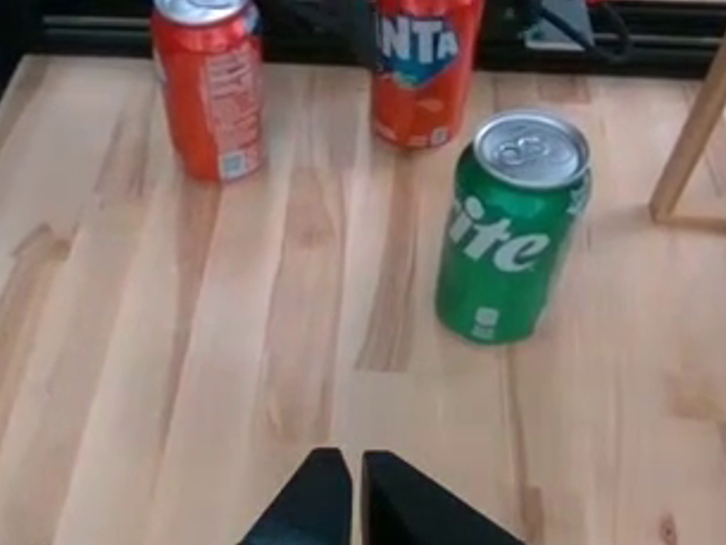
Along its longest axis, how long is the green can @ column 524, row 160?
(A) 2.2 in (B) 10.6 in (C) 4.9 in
C
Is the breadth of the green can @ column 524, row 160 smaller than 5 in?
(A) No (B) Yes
B
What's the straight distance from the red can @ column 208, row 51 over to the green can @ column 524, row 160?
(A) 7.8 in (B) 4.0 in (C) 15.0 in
A
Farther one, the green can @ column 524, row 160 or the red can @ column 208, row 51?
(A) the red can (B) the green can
A
